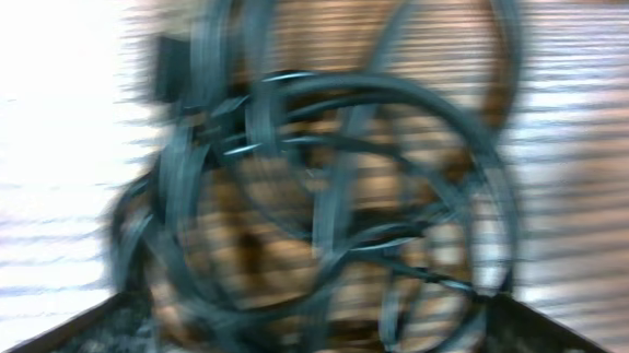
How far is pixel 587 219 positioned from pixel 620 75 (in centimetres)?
5.0

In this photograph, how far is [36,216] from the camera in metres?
0.102

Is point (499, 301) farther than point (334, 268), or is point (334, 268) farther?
point (334, 268)

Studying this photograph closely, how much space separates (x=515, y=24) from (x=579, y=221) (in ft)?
0.237

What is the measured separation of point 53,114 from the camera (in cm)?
9.9

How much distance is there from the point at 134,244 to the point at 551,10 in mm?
148

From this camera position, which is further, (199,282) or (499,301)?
(199,282)

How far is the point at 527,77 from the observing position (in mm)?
112

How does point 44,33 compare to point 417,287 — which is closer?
point 44,33

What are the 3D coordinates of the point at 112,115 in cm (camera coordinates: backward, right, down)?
(-10.1, -5.7, -1.7)

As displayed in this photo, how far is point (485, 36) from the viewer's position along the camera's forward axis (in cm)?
10.9

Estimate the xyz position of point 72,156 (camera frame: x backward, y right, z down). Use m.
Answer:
(-0.101, -0.068, -0.006)

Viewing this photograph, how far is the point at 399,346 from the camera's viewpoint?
0.121m

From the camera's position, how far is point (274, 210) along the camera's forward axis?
10.9 cm

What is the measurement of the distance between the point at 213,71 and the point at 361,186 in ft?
0.181

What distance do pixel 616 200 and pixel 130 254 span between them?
0.541 ft

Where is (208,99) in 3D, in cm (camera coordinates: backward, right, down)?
(-10.2, -3.0, -2.2)

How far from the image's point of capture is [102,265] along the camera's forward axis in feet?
0.349

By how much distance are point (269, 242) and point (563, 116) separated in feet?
0.347

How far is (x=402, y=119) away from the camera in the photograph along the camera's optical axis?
11.0 cm

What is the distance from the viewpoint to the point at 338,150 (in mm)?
109
